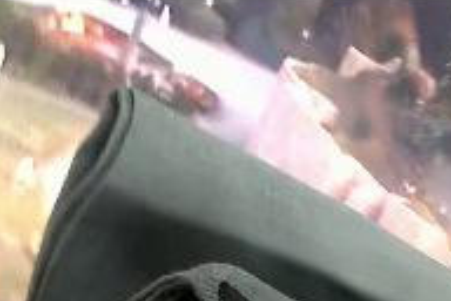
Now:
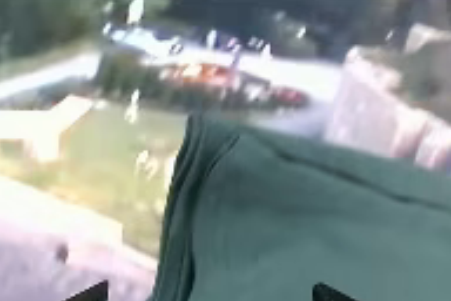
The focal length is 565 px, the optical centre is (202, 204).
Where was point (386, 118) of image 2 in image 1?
[316, 158]
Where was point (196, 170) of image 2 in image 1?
[83, 186]
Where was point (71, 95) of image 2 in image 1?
out of view
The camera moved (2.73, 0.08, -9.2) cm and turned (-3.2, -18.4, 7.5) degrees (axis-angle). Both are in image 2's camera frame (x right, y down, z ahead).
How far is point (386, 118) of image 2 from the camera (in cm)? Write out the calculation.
Same point in image 1: (316, 158)
Lens distortion: small
Without the rotation = (316, 158) rotated by (3.2, 18.4, -7.5) degrees = (516, 88)
Disparity in x = 516 − 386 = 130 px
Pixels from centre = 516 − 202 = 314 px
Depth = (focal length × move right − pixels from centre × move ahead) ÷ disparity = (565 × 2.73 − 314 × (-9.2)) ÷ 130 = (1542.45 − (-2888.8)) ÷ 130 = 4431.25 ÷ 130 = 34.1 cm
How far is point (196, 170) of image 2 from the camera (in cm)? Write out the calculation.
Same point in image 1: (83, 186)
Lens distortion: small
Without the rotation = (83, 186) rotated by (3.2, 18.4, -7.5) degrees = (262, 158)
Disparity in x = 262 − 196 = 66 px
Pixels from centre = 262 − 202 = 60 px
Depth = (focal length × move right − pixels from centre × move ahead) ÷ disparity = (565 × 2.73 − 60 × (-9.2)) ÷ 66 = (1542.45 − (-552)) ÷ 66 = 2094.45 ÷ 66 = 31.7 cm
